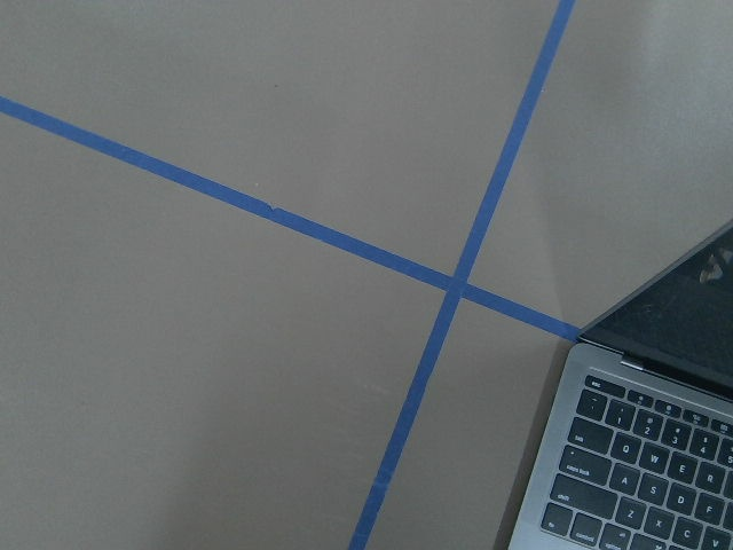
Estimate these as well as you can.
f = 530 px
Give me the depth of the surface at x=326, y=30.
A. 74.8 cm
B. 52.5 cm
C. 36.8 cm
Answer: C.
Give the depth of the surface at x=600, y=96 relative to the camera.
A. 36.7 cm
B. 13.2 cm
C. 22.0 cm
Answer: A.
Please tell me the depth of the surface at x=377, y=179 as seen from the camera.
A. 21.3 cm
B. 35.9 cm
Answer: B.
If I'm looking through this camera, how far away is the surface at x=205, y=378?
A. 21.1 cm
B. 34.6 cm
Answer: B.
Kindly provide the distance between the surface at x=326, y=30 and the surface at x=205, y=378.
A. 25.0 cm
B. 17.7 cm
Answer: A.
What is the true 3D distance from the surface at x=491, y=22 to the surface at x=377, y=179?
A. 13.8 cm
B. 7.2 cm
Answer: A.
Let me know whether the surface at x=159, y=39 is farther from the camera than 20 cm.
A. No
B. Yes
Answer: B.
